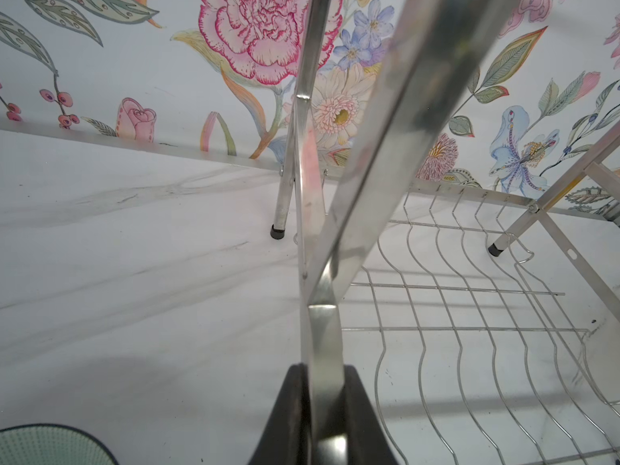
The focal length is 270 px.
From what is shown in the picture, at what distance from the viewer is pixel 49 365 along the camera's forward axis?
19.8cm

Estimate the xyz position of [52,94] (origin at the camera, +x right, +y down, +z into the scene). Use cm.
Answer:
(-32.1, -16.1, 35.0)

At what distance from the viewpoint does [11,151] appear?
308 millimetres

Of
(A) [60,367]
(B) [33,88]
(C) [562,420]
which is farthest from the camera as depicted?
(B) [33,88]

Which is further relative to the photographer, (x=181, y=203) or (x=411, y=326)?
(x=181, y=203)

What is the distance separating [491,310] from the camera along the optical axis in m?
0.308

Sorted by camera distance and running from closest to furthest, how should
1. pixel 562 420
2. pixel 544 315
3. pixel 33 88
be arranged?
pixel 562 420 < pixel 544 315 < pixel 33 88

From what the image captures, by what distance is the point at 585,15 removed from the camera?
322mm

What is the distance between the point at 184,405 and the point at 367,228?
0.205 m

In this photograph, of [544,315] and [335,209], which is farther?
[544,315]

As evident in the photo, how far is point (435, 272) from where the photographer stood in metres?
0.326

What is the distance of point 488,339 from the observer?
28.3 cm

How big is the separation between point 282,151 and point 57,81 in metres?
0.283

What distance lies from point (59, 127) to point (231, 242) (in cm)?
30.1

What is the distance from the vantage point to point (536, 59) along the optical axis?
357mm

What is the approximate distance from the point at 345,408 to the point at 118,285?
242mm

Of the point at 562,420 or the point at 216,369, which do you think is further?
the point at 562,420

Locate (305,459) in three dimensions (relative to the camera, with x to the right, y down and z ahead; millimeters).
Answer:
(-1, 56, 72)

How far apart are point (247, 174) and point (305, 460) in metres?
0.334

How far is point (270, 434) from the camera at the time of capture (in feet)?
0.217

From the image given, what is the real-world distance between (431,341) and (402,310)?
39mm

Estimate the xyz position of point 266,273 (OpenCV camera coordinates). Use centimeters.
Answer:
(-4.5, 3.9, 28.0)

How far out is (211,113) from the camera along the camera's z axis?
1.237 ft
